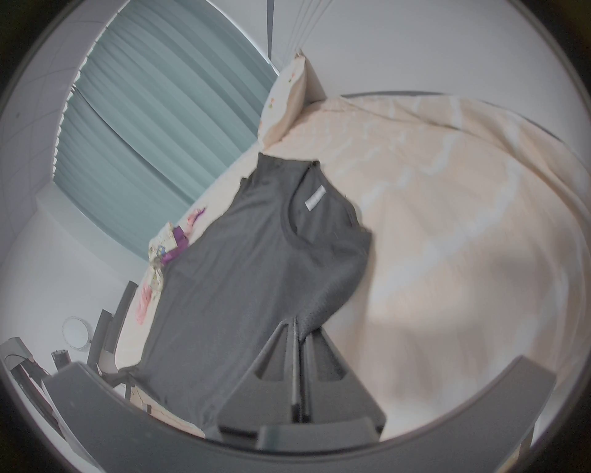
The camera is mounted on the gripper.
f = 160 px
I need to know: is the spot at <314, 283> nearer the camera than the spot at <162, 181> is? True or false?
True.
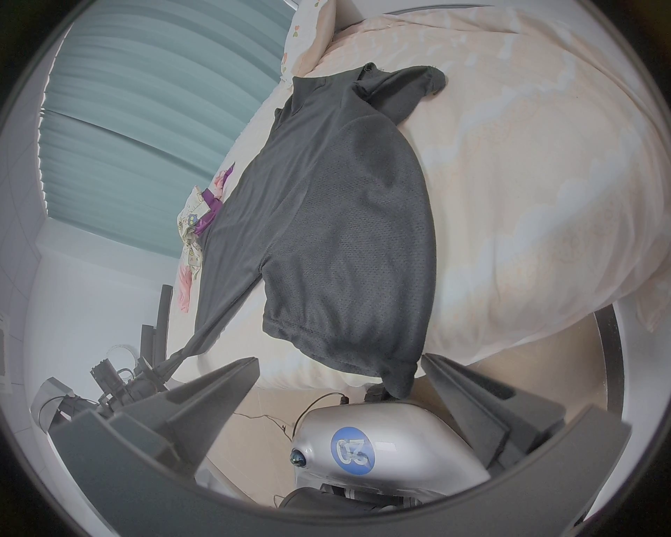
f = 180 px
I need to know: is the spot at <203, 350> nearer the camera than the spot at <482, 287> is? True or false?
False.
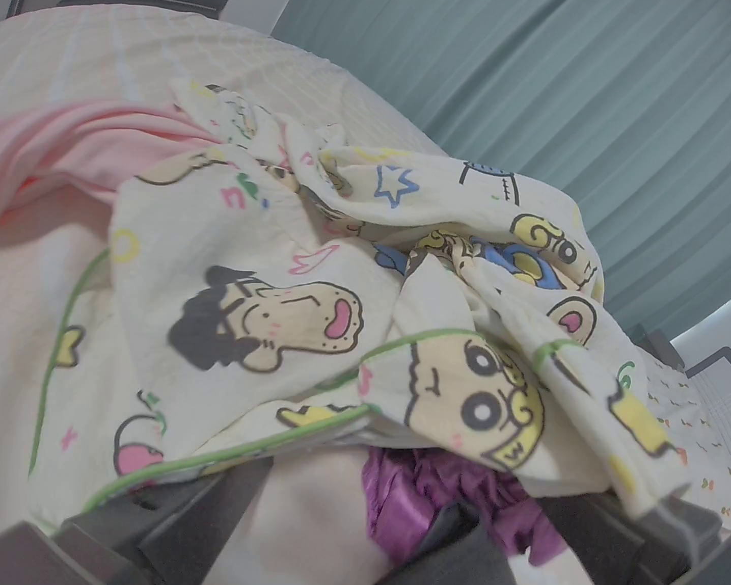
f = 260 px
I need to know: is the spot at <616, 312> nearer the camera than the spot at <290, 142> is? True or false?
False.
